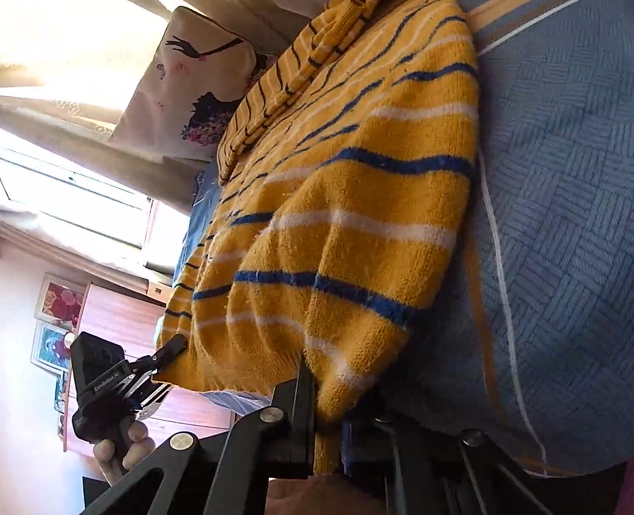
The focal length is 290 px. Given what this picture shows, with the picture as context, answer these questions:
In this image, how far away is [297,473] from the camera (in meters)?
0.062

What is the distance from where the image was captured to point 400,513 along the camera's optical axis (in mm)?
40

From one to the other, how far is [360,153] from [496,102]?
54 mm

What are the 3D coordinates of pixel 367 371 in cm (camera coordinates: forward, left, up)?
(7.6, -1.4, -3.2)

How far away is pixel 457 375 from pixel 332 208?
6.4cm

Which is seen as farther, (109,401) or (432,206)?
(109,401)

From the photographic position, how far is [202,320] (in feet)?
0.572

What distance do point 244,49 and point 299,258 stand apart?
1.670ft

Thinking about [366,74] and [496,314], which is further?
[366,74]

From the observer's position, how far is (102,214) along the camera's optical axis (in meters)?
1.325

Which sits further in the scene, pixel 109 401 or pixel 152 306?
pixel 152 306

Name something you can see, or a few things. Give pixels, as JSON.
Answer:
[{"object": "bedspread", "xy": [598, 191]}]

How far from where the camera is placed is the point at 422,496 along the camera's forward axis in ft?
0.141

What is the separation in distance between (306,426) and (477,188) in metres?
0.085

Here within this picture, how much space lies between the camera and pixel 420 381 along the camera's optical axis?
0.263 feet

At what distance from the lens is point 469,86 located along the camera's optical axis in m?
0.075

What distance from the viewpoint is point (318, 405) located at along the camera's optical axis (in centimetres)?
8.4

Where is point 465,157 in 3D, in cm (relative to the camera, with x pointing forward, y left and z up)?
(7.2, -4.2, 2.9)
